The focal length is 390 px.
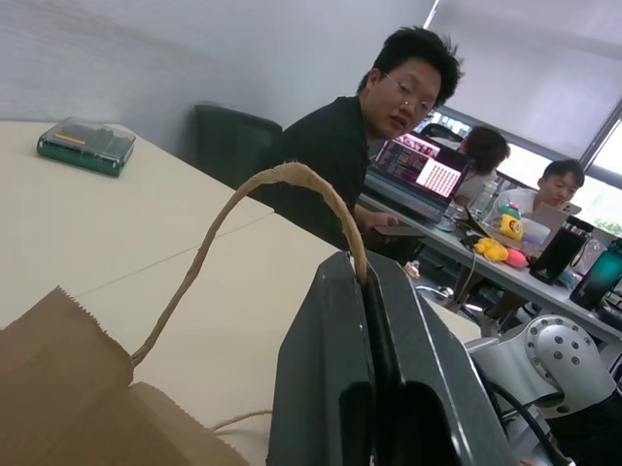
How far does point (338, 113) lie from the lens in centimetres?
96.4

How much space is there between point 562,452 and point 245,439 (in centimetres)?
25.2

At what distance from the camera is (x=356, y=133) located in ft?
3.082

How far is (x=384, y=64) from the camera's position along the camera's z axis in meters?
0.983

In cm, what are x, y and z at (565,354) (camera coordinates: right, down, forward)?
(19.4, 9.2, 28.8)

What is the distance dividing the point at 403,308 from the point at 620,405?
0.316m

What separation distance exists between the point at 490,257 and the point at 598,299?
1.076ft

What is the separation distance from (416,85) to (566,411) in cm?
83.7

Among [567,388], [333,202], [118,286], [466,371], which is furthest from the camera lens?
[118,286]

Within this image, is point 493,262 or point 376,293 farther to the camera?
point 493,262

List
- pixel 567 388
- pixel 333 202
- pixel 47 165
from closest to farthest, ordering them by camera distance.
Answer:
pixel 333 202
pixel 567 388
pixel 47 165

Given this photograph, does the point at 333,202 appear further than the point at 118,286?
No

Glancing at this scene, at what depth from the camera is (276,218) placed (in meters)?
0.802

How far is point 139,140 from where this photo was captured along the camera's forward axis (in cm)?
91.6

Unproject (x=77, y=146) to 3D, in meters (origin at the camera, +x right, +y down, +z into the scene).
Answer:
(-0.396, -0.152, 0.649)

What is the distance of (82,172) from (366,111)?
68.8 cm

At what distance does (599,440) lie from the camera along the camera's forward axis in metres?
0.277

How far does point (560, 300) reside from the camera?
115.7 centimetres

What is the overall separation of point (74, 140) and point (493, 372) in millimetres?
715

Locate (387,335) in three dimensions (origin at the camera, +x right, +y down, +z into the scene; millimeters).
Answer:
(13, 17, 64)

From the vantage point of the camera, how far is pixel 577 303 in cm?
119.0

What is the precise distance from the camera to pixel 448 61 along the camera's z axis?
94.0cm

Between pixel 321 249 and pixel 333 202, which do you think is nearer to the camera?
pixel 333 202
